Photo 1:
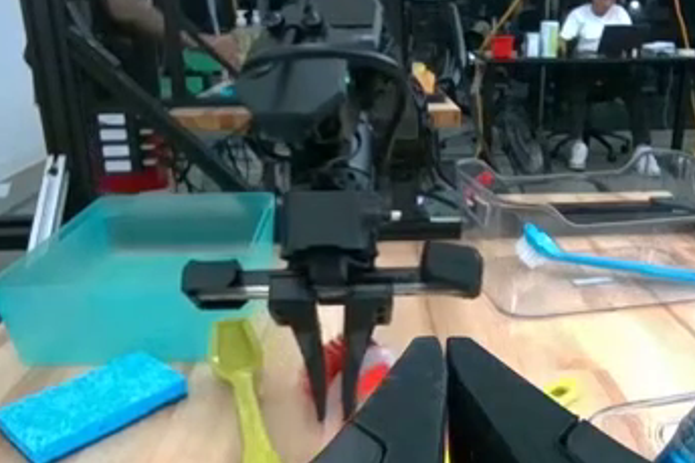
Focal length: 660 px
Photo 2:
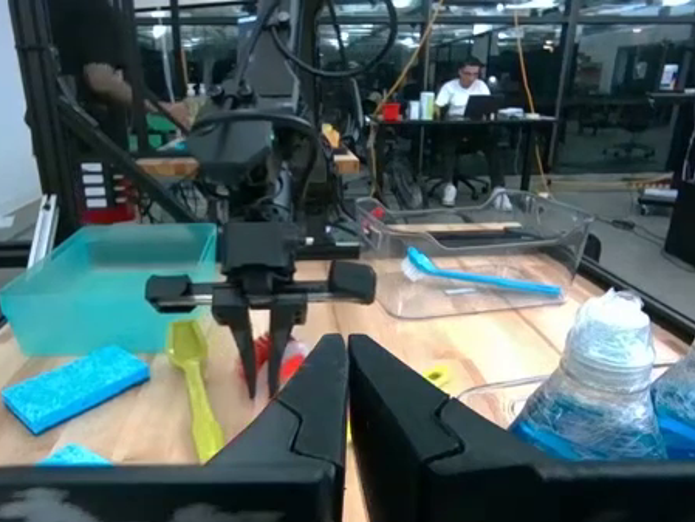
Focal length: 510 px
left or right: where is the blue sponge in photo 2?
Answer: Left.
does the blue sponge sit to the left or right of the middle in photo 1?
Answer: Left.
